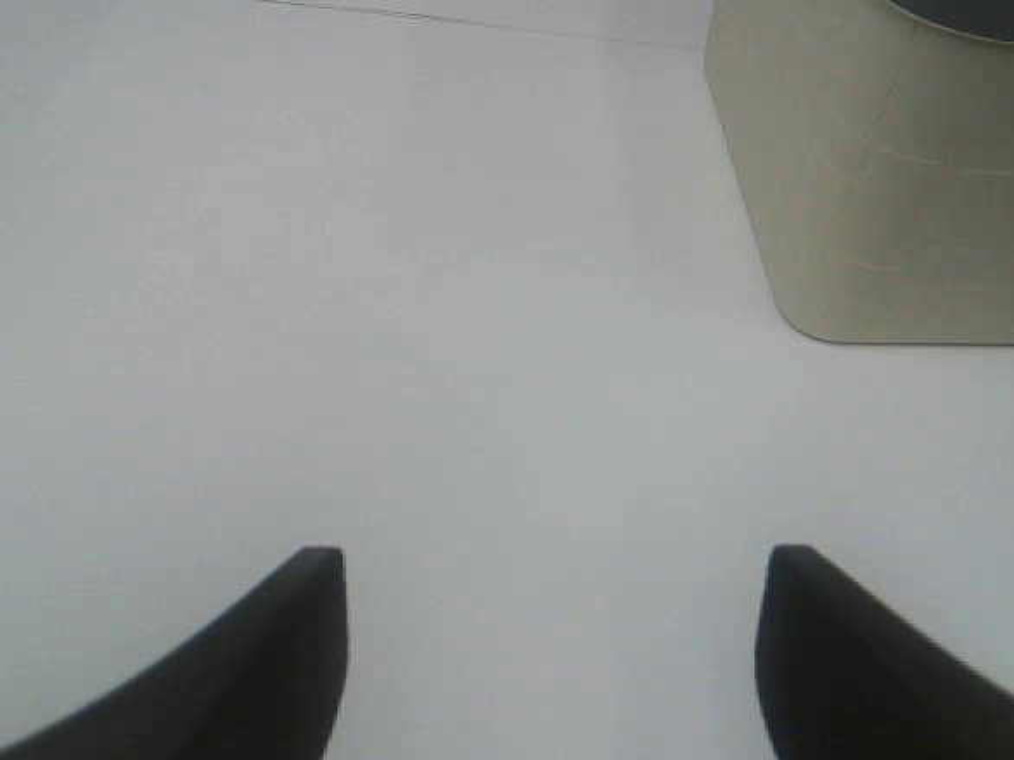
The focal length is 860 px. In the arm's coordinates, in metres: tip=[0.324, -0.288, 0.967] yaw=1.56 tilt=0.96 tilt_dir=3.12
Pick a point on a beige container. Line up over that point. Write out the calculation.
Beige container: at (917, 193)
Going straight down, the gripper lands: below the picture
Gap right in the picture: about 0.167 m
Gap up in the picture: about 0.241 m
Picture right, in the arm's axes = (cos(yaw), sin(yaw)) = (cos(1.56), sin(1.56)) = (0.011, 1.000)
Picture up, in the arm's axes = (-sin(yaw), cos(yaw)) = (-1.000, 0.011)
Move = gap right * picture right + gap up * picture up = 0.167 * (0.011, 1.000) + 0.241 * (-1.000, 0.011) = (-0.239, 0.170) m
New position = tip + move = (0.324, -0.288) + (-0.239, 0.170) = (0.085, -0.118) m
Length of the move = sqrt((-0.239)^2 + 0.170^2) = 0.293 m
Lined up to begin with (within 0.02 m)? 0.293 >= 0.02, so no
